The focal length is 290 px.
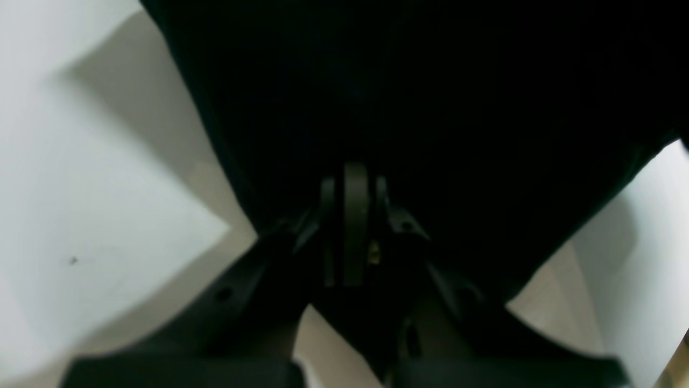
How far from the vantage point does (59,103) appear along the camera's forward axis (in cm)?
8.9

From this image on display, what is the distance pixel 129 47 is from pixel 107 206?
5.3 centimetres

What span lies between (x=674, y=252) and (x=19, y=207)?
13.54 inches

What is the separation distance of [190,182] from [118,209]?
2.3cm

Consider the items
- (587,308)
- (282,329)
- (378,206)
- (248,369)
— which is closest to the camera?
(248,369)

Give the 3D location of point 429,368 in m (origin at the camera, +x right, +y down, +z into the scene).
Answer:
(0.011, 0.024, 0.040)

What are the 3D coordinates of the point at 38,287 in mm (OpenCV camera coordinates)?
(-95, 28, 87)

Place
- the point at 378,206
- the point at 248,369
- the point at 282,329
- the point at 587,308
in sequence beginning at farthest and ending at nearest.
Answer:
the point at 587,308
the point at 378,206
the point at 282,329
the point at 248,369

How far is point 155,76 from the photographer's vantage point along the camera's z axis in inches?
3.83

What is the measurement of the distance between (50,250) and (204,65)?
0.246 feet

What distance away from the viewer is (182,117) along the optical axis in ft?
0.329

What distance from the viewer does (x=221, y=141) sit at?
102 millimetres

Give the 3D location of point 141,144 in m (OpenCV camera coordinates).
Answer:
(-0.069, -0.017, 0.097)

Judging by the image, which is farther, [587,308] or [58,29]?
[587,308]

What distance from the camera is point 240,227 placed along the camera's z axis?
0.348 ft

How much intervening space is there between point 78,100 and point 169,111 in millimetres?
26

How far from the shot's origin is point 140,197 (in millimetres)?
97

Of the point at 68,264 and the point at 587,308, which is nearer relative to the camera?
the point at 68,264

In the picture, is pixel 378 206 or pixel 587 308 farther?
pixel 587 308

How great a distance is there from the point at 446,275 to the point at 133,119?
0.107 m

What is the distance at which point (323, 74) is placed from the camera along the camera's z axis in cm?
11.2

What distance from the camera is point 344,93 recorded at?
4.58 inches

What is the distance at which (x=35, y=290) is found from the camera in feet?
0.286
